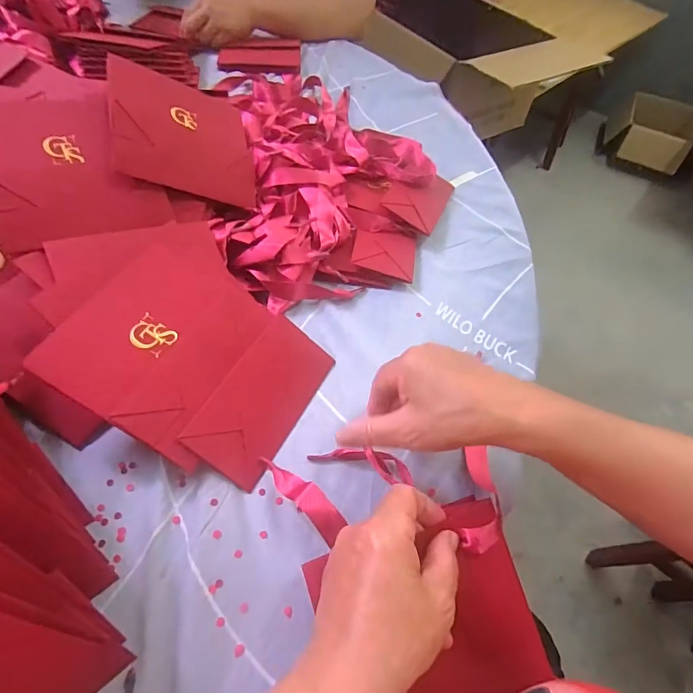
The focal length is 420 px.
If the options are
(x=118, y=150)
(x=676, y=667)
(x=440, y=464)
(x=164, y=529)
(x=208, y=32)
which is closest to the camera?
(x=164, y=529)

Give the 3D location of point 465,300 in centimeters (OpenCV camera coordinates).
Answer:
(13.1, -5.0, 45.9)

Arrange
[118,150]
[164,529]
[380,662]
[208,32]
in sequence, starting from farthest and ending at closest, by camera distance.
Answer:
[208,32], [118,150], [164,529], [380,662]

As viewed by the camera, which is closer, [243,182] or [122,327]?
[122,327]

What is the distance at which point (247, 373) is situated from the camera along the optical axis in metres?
0.341

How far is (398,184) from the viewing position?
51.8 cm

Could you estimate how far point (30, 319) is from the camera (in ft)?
1.188

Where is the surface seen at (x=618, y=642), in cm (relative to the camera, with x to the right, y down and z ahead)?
(67.3, 73.0, 101.4)

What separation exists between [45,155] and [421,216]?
1.243ft

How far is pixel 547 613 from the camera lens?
3.348 ft

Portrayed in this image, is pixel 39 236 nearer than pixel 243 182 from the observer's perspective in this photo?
Yes

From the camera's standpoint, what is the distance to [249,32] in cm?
78.6

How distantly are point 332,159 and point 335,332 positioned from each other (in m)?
0.244

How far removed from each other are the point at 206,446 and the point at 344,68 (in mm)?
740

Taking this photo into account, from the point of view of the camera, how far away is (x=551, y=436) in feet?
0.799

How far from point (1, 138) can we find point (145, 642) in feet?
1.389

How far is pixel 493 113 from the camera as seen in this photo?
4.288 ft

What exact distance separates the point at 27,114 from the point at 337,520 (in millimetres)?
458

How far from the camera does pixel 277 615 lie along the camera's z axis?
27.8 centimetres

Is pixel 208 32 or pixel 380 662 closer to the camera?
pixel 380 662

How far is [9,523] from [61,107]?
0.389 metres

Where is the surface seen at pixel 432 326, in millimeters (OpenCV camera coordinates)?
(89, -21, 434)

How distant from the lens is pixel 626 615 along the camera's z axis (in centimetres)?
104.1
